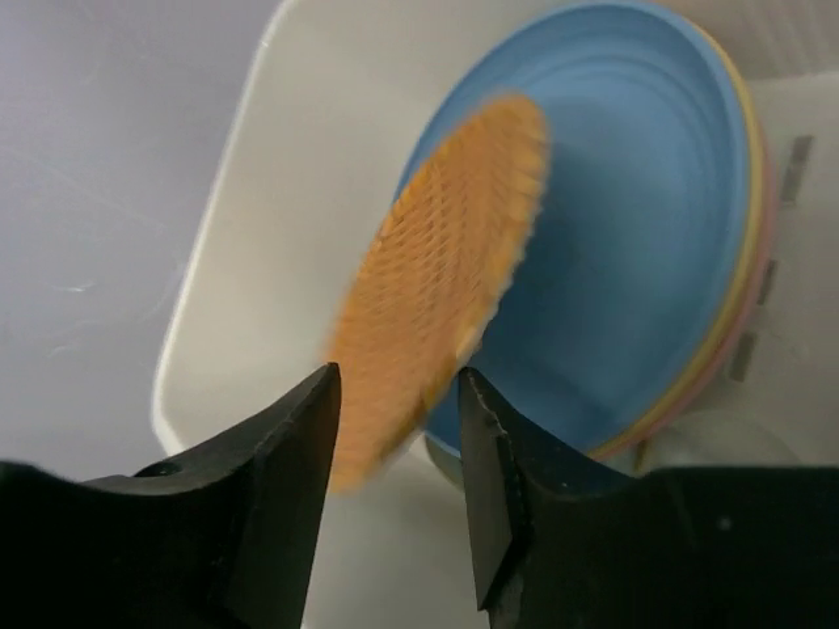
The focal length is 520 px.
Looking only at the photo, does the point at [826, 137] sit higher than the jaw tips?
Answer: yes
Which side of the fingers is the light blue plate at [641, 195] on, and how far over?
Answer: 0.081 m right
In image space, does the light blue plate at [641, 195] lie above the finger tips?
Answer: yes
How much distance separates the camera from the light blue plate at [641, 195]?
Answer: ~0.174 m
